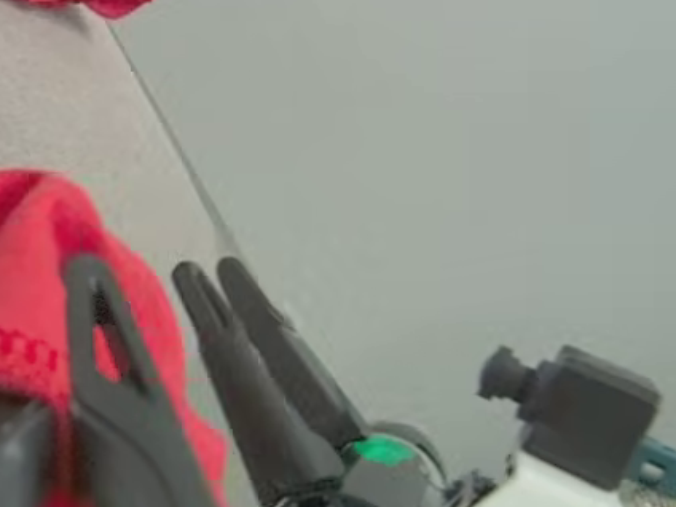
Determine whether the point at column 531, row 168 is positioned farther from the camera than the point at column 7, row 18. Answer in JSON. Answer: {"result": true}
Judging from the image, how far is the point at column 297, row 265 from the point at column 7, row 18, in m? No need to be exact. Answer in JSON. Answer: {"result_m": 0.86}
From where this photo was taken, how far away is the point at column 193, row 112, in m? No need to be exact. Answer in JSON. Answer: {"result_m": 1.19}
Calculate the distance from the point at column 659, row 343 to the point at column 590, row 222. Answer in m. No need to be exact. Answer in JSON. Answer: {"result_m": 0.17}
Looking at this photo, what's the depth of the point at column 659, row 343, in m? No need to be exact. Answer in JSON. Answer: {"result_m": 1.15}
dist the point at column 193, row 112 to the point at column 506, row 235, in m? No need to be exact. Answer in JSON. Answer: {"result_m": 0.46}
